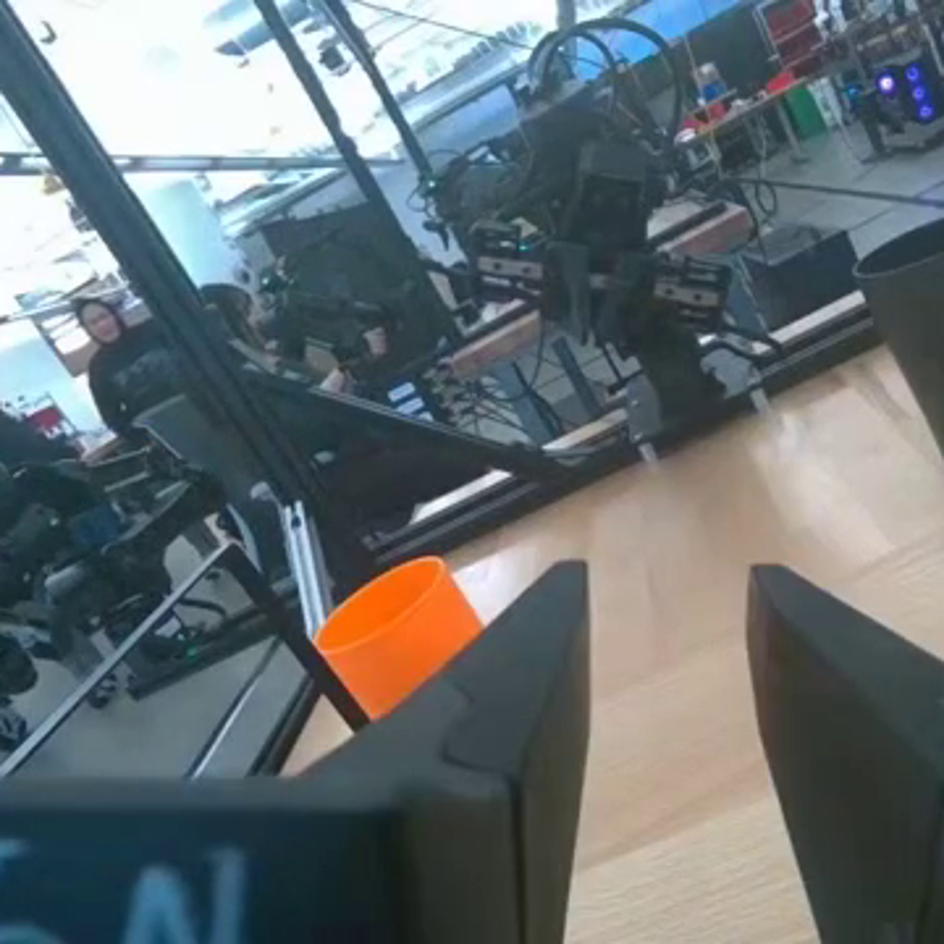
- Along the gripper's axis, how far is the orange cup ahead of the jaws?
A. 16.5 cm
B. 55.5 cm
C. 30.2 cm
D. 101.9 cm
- C. 30.2 cm
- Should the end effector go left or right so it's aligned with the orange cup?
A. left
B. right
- A. left
